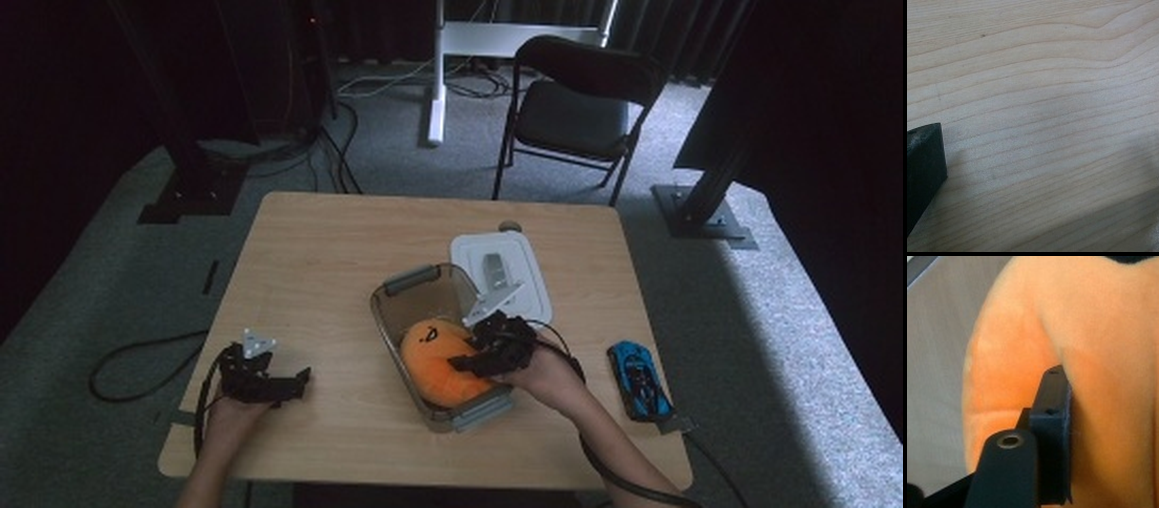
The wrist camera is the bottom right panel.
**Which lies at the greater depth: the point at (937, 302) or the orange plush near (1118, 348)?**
The point at (937, 302) is deeper.

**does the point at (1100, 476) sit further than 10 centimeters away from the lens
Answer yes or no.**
no

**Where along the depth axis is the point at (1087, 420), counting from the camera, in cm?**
The camera is 8.5 centimeters from the point at (1087, 420).

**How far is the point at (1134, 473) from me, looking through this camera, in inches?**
Approximately 3.3 inches.

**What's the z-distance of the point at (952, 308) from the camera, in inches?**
Its depth is about 10.9 inches.

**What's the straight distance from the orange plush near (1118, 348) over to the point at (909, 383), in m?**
Roughly 0.212 meters in a straight line.

